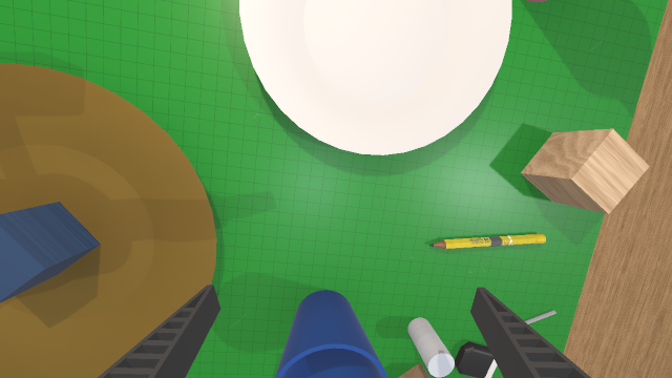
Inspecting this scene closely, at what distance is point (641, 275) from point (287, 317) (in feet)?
6.097

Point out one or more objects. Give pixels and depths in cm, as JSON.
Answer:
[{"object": "block", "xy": [39, 246], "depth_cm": 16.0}, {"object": "cylinder", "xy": [431, 348], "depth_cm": 20.5}, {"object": "plug", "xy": [475, 360], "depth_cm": 24.0}, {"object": "plate", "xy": [377, 65], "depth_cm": 19.5}, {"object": "cube", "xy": [586, 169], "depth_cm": 18.2}, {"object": "cup", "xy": [323, 331], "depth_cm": 16.2}]

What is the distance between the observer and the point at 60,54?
177 millimetres

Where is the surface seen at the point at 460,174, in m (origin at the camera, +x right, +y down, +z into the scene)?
(0.110, -0.012, 0.221)

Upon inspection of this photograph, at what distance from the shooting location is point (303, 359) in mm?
205

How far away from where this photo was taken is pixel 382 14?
190 millimetres

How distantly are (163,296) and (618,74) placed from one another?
431 mm

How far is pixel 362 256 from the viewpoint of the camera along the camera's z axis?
0.224 metres

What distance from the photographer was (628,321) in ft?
4.145

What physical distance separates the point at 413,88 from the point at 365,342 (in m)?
0.189

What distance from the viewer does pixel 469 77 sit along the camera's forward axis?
7.56 inches

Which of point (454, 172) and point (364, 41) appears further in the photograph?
point (454, 172)

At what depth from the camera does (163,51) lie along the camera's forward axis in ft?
0.599

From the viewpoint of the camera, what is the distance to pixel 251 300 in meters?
0.220

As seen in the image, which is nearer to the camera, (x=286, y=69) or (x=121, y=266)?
(x=286, y=69)

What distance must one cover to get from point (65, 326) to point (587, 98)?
0.479 metres

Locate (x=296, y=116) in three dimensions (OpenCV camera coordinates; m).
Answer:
(-0.028, -0.052, 0.179)
